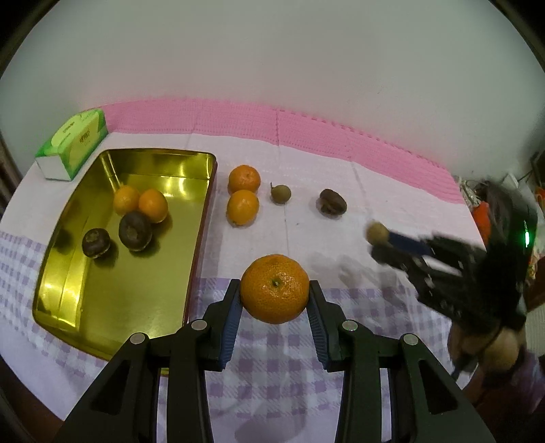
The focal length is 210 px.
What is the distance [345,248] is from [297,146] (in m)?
0.209

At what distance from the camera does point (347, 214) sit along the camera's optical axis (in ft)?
0.963

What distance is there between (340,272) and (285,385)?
0.466 feet

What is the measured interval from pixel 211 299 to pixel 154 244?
88 millimetres

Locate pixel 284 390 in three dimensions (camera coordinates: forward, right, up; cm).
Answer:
(15.5, 1.0, -14.9)

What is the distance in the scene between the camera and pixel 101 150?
0.842 ft

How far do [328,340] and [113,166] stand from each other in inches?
12.59

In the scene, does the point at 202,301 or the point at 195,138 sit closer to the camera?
the point at 202,301

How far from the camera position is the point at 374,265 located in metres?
0.255

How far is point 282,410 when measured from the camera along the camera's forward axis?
143 mm

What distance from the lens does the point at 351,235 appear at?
10.78 inches

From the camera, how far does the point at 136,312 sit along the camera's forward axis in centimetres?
16.2

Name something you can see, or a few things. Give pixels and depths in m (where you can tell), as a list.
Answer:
- green tissue box (73, 145)
- dark brown fruit (333, 201): 0.268 m
- gold toffee tin (68, 300)
- tangerine (275, 288): 0.097 m
- pink mat (306, 125): 0.408 m

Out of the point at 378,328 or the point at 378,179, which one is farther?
the point at 378,179

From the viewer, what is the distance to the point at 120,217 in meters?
0.209

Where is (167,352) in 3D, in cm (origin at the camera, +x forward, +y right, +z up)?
(6.3, -4.0, -4.6)

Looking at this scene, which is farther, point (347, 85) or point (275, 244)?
point (347, 85)

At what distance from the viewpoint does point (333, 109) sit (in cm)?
42.2
